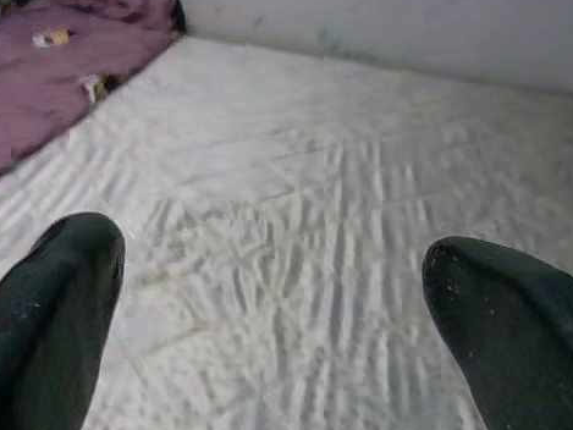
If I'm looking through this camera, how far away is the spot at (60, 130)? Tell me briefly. Looks like 874 millimetres.
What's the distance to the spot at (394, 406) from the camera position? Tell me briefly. Around 507 millimetres.
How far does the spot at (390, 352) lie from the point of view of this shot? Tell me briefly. Looks like 564 millimetres.
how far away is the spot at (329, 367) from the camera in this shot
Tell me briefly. 535 millimetres or so.
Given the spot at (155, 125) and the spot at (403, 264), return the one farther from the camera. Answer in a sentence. The spot at (155, 125) is further.
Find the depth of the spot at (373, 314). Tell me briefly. Roughly 610 millimetres from the viewpoint.
